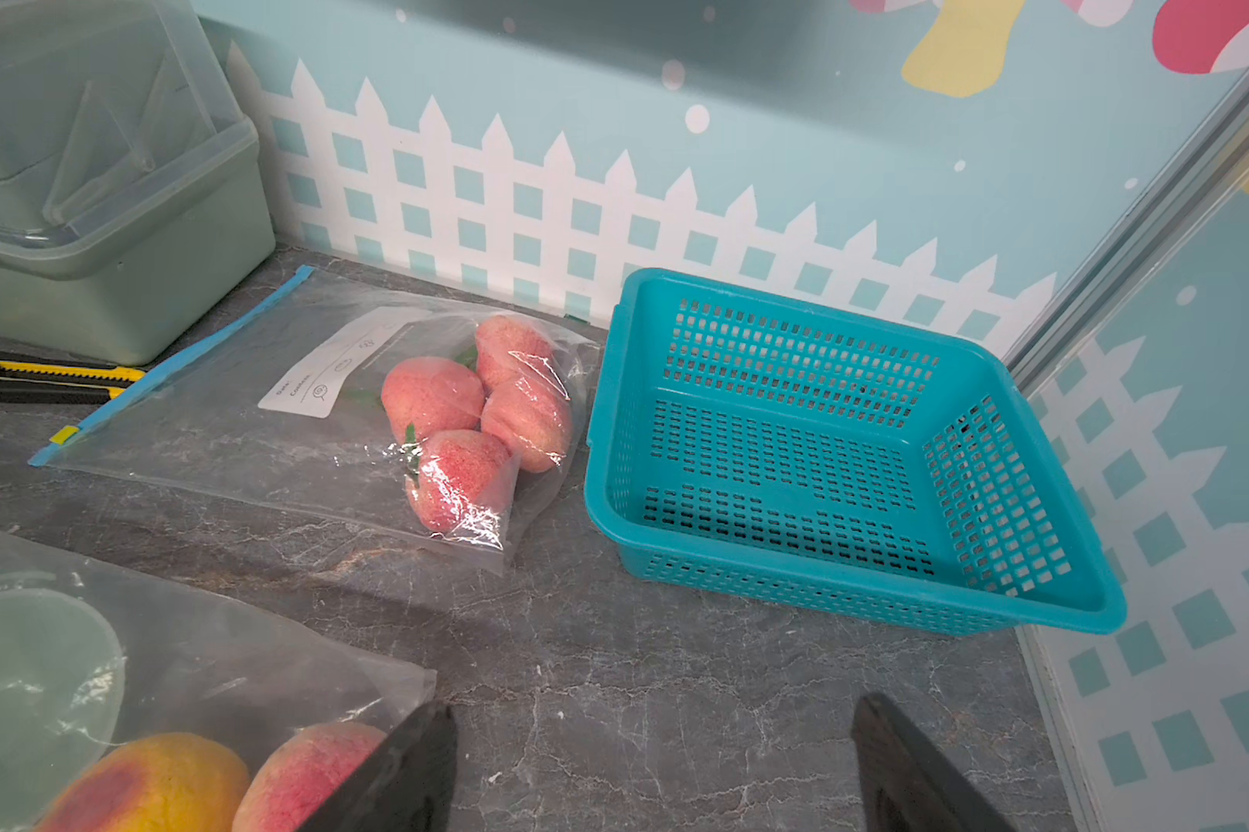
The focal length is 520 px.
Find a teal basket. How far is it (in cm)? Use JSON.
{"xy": [824, 462], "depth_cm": 50.8}
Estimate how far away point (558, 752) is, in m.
0.32
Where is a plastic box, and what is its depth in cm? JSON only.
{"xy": [92, 198], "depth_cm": 34.8}
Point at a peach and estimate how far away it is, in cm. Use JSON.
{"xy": [319, 758], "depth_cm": 24.2}
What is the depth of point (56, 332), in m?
0.39
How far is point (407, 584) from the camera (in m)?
0.36
